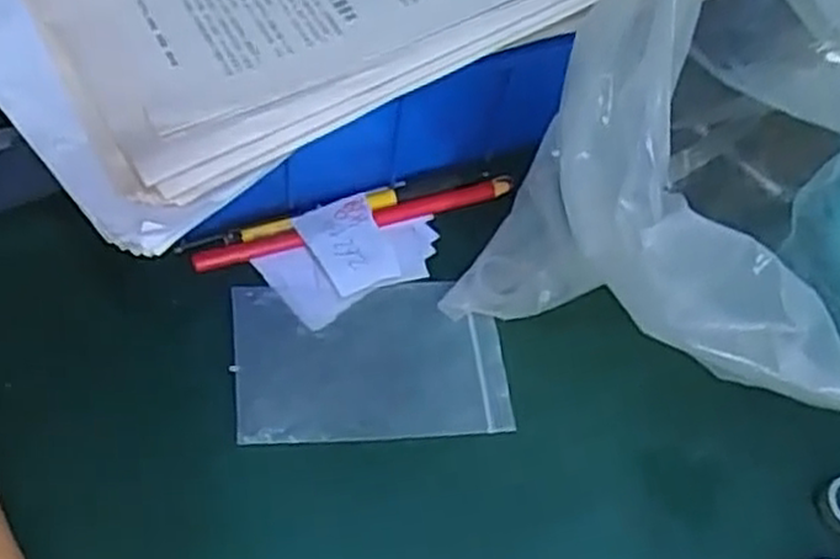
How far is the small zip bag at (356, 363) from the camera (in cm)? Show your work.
Opposite edges: (231, 369), (503, 360)
Physical size across the line of sight ~ 12.6 cm
Apparent size = sqrt((503 - 231)**2 + (369 - 360)**2) = 272 px
Focal length ~ 830 px
Depth = focal length * physical size / apparent size = 830 * 12.6 / 272 = 38.4 cm
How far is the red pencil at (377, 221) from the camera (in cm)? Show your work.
Opposite edges: (192, 265), (513, 184)
Physical size across the line of sight ~ 16.5 cm
Apparent size = sqrt((513 - 192)**2 + (265 - 184)**2) = 331 px
Depth = focal length * physical size / apparent size = 830 * 16.5 / 331 = 41.4 cm
